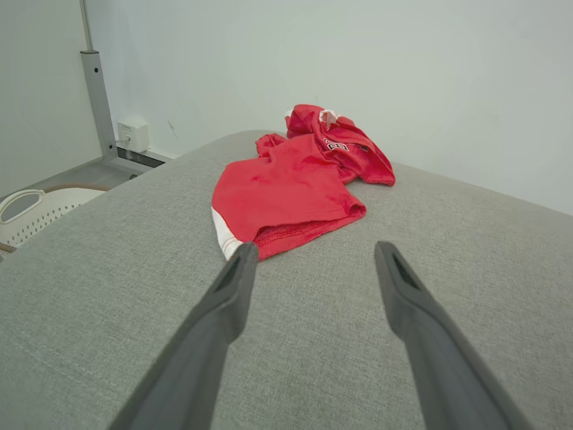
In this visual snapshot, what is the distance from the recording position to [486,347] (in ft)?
0.617

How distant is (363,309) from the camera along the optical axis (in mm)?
207

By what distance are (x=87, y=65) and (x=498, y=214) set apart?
1.115 metres

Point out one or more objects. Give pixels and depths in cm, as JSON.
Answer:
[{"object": "garment", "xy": [296, 188], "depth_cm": 29.1}]

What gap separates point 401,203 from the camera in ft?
1.025

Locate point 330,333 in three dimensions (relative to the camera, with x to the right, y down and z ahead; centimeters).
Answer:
(2.8, 7.7, 19.1)

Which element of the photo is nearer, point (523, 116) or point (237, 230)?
point (237, 230)

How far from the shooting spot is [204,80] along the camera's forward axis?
0.834 metres

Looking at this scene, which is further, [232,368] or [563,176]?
[563,176]

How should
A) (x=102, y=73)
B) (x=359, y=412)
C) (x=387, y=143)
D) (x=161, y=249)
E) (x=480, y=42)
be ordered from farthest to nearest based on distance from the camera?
(x=102, y=73), (x=387, y=143), (x=480, y=42), (x=161, y=249), (x=359, y=412)

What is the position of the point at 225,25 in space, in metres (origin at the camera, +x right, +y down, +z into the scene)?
(-0.153, -0.476, 0.721)

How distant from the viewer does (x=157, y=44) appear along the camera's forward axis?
0.837m

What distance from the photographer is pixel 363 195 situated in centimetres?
32.2

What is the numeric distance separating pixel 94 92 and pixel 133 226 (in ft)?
3.036

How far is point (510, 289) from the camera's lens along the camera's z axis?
22.4 cm

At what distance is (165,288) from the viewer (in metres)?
0.210

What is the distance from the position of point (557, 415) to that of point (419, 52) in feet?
2.106

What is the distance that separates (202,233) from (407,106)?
0.589 m
